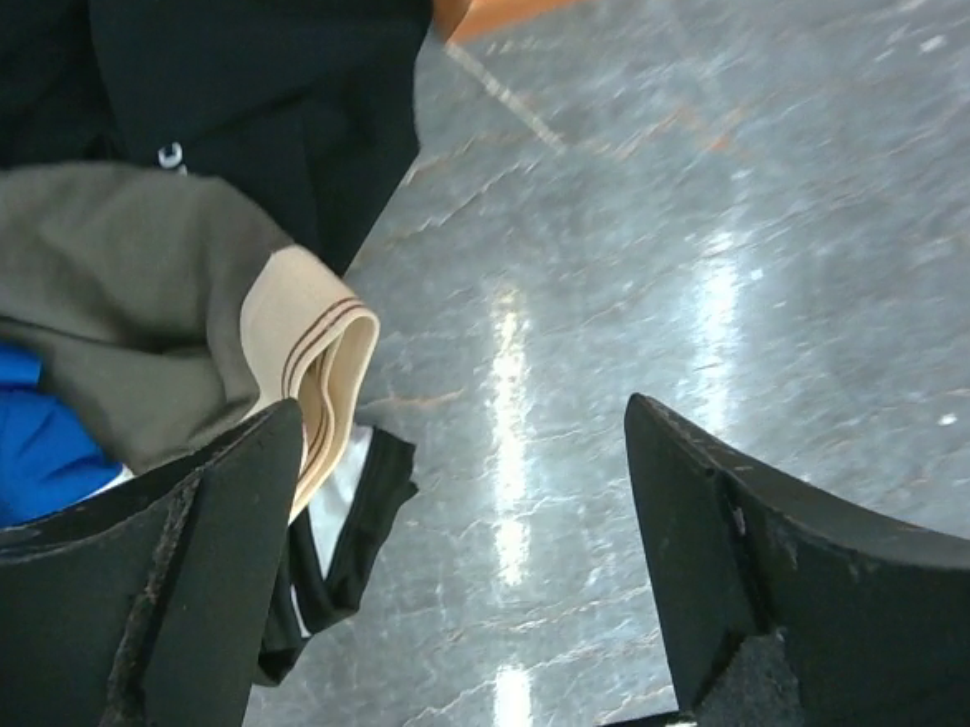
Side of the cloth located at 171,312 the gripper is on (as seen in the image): right
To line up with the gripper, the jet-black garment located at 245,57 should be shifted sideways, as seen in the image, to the right.
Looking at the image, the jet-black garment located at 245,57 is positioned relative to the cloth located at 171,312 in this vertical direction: up.
